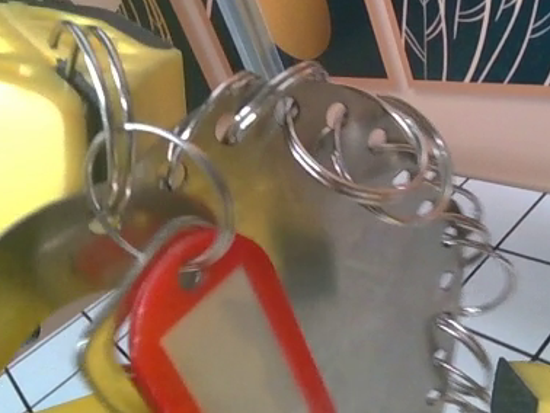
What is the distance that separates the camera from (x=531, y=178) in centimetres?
60.7

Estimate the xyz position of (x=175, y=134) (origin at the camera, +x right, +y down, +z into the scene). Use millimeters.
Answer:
(-15, -11, 90)

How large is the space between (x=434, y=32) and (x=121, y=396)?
0.612 m

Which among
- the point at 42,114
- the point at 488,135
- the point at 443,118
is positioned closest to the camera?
the point at 42,114

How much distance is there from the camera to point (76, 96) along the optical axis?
0.239 feet

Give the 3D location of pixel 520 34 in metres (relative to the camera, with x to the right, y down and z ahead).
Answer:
(0.239, -0.168, 0.531)

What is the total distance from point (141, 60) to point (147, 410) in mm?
51

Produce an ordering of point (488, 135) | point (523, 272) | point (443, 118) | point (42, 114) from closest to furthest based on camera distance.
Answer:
point (42, 114), point (523, 272), point (488, 135), point (443, 118)

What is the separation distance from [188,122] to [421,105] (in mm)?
641

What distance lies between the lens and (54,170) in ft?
0.237

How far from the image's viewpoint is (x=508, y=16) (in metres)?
0.531

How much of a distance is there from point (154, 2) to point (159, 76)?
2.472 feet

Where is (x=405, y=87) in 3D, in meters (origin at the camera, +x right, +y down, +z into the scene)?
(0.162, -0.148, 0.698)

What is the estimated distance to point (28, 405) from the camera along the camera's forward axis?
0.631m

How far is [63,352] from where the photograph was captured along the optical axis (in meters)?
0.688

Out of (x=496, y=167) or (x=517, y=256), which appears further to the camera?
(x=496, y=167)

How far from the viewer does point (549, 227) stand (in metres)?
0.538

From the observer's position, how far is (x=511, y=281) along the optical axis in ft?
1.641

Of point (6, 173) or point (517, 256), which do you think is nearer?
point (6, 173)

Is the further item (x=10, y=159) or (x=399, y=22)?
(x=399, y=22)

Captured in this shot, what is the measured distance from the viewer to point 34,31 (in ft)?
0.323

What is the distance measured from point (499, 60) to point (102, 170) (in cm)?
57.3

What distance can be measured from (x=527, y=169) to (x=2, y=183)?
0.623m
